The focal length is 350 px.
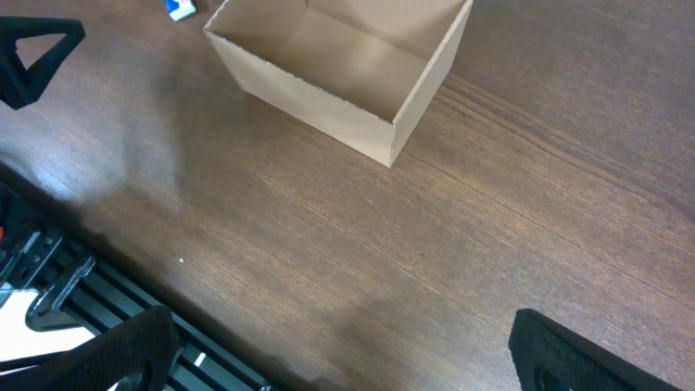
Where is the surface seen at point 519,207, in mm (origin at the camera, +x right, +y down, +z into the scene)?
(171, 13, 343)

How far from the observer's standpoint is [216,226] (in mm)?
369

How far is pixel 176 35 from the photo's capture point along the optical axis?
1.425 ft

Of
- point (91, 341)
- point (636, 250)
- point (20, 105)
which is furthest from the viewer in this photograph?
point (636, 250)

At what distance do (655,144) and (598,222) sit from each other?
101mm

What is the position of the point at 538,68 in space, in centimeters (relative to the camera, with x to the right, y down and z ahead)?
(20.9, -13.5, 37.7)

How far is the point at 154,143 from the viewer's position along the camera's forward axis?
400 millimetres

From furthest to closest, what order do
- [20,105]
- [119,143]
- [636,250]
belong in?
[119,143], [636,250], [20,105]

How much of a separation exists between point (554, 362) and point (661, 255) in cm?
34.7

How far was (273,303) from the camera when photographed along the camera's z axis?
0.344 metres

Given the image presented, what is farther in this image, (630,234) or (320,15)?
(320,15)

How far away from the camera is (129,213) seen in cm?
38.2

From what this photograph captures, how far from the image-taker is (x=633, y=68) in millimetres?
367

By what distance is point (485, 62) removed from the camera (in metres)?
0.385

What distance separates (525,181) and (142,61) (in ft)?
1.511

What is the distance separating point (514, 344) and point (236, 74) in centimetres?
35.9

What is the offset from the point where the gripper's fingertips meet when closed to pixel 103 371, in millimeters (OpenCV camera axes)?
(-47, 0, -27)

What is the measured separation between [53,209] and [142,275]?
0.139m

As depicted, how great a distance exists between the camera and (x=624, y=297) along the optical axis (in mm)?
315

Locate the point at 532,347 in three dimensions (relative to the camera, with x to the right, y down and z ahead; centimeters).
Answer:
(4.5, 3.7, 8.4)

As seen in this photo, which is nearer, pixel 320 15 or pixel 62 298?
pixel 62 298

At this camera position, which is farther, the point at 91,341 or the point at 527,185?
the point at 527,185

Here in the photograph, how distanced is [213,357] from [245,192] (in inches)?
6.37

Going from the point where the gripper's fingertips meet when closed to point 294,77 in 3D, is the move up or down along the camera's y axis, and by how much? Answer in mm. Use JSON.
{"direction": "up", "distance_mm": 131}

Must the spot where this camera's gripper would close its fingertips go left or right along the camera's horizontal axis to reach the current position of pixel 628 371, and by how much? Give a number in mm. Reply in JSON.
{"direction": "right", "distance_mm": 50}

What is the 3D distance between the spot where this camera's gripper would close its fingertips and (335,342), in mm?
257

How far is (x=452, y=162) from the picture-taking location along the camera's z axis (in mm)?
361
